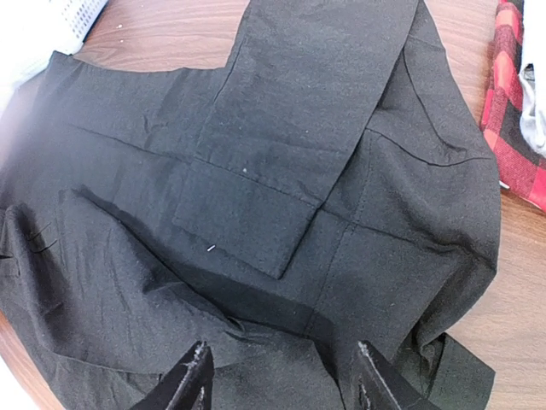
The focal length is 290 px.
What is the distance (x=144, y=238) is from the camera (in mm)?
212

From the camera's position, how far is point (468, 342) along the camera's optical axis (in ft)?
0.45

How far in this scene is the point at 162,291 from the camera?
164mm

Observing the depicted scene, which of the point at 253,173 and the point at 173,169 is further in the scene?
the point at 173,169

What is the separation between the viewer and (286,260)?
17.7 centimetres

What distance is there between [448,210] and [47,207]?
1.237 ft

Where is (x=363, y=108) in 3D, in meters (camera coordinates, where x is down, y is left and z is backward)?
(-0.063, -0.058, -0.181)

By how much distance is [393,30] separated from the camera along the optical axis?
0.19m

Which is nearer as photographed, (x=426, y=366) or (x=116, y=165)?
(x=426, y=366)

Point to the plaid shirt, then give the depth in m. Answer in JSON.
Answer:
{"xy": [512, 128], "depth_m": 0.146}

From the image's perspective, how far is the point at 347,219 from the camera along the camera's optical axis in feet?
0.58

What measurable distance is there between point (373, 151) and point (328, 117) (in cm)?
3.9

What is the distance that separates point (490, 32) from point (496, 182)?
192 millimetres

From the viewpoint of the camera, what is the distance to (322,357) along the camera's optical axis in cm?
15.2

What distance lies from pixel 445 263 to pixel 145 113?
27.4 cm

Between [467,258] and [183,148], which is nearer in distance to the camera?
[467,258]

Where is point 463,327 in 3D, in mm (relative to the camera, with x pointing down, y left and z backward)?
(77, -115, -142)

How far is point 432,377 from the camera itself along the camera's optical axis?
0.403 ft
